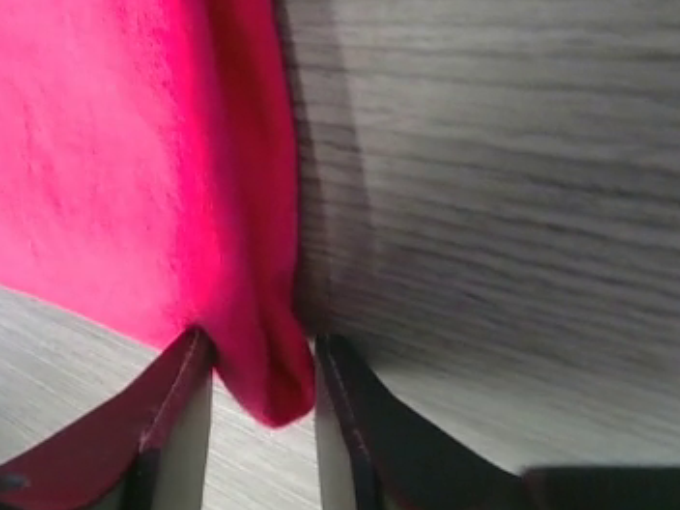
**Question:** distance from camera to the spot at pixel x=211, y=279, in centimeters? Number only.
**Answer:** 13.3

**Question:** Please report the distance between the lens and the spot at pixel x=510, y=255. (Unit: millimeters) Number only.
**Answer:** 115

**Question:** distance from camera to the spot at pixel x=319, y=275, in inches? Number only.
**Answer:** 5.7

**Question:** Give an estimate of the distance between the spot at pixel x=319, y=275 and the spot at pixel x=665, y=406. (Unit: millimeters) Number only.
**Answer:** 62

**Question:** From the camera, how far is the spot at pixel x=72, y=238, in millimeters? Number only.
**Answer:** 156

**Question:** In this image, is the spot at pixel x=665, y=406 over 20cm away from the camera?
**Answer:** no

